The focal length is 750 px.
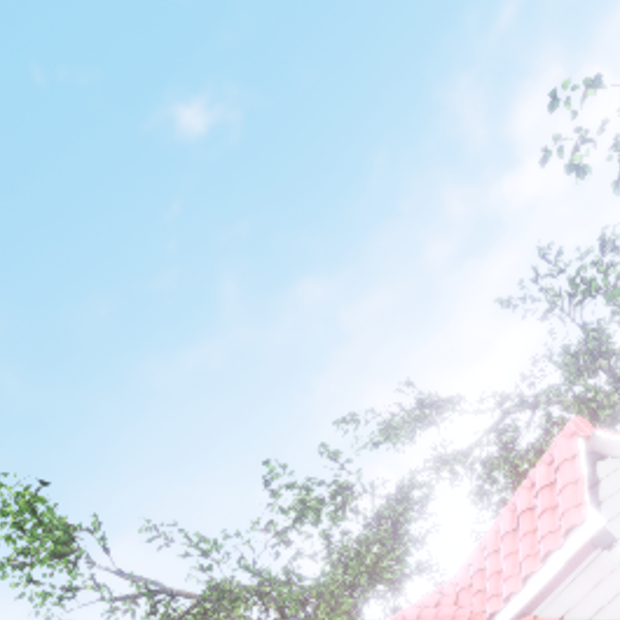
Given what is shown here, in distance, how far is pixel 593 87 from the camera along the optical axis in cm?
820

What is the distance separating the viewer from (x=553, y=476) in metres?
10.1

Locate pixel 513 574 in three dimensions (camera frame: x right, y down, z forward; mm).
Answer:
(2969, 3888, 10302)

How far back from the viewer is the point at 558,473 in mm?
9806

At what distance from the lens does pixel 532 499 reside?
10.6 metres

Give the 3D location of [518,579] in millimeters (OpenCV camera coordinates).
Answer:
(3011, 3921, 10199)

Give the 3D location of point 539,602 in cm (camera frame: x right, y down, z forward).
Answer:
(328, 420, 1001)

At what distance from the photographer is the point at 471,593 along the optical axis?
1193 cm

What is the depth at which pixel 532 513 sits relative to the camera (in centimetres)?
1041

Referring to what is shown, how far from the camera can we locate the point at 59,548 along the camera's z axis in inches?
725

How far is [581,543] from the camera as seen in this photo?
896 centimetres

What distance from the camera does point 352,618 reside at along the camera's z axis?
17.9 metres
